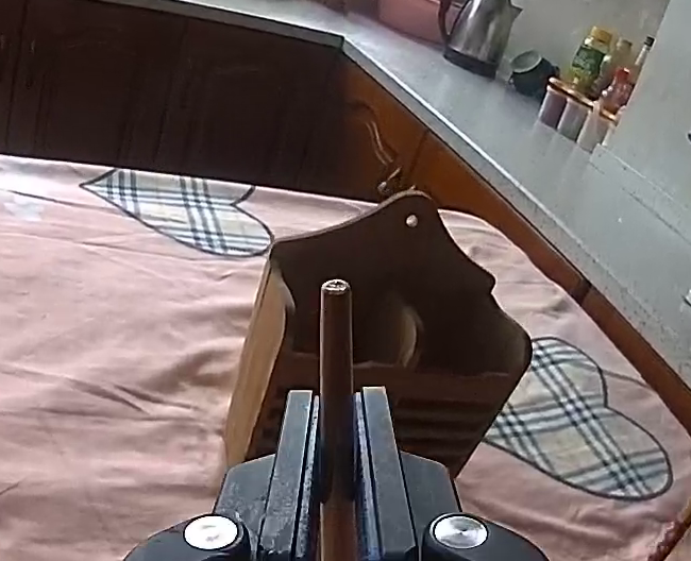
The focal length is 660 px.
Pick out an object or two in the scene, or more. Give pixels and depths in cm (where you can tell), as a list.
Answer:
- slim round wooden chopstick (335,394): 12.1 cm
- slatted wooden utensil holder (425,330)

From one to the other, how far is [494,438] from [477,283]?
0.531ft

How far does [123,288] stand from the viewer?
501 millimetres

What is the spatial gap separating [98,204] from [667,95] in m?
0.939

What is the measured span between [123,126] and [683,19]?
1.180 meters

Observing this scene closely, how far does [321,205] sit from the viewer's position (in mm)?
745

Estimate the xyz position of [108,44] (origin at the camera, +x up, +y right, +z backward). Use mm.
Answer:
(500, -504, -1272)

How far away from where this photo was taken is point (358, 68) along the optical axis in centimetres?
137.6

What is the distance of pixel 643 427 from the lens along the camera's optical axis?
560mm

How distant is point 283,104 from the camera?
1485 millimetres

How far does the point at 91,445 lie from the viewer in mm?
365

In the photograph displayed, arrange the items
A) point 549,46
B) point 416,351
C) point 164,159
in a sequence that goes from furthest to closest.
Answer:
point 549,46, point 164,159, point 416,351

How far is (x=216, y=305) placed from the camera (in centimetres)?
52.0

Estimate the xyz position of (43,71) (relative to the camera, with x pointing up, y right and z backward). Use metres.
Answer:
(0.442, -0.650, -1.253)

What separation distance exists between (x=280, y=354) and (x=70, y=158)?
4.190ft

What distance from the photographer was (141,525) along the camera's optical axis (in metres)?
0.334

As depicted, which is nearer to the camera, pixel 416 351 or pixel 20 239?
pixel 416 351

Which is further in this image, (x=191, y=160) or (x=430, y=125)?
(x=191, y=160)
